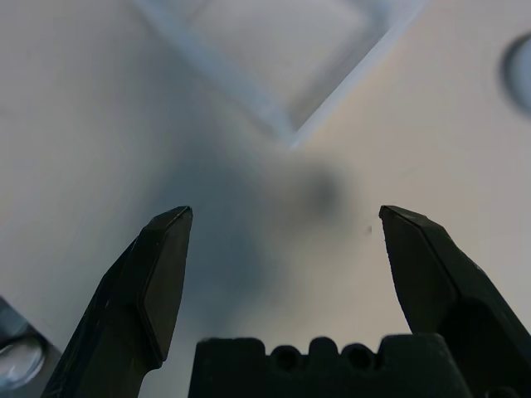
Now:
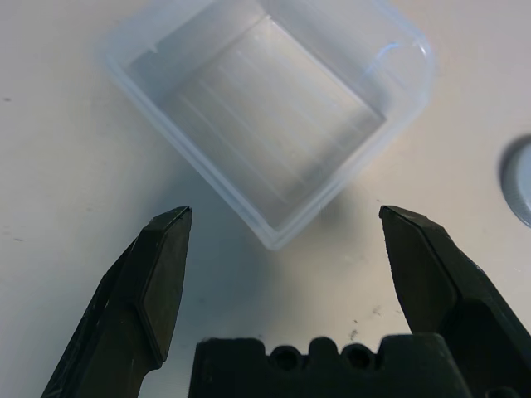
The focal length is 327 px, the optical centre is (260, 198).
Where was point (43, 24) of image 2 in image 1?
out of view
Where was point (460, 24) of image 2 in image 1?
out of view
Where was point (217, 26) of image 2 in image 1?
out of view
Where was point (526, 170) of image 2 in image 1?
[527, 66]
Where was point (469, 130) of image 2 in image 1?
[466, 35]
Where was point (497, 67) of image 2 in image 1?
out of view
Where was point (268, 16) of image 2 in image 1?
out of view
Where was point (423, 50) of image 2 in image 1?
out of view
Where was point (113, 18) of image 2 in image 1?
out of view
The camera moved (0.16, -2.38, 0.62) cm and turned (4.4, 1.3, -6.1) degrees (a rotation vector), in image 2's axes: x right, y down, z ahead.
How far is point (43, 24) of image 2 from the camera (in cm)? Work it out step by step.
Match in image 1: out of view, so can't triangulate
Depth by eye ~ 18.2 cm
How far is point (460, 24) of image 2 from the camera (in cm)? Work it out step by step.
Match in image 1: out of view, so can't triangulate
Depth by eye ~ 18.0 cm
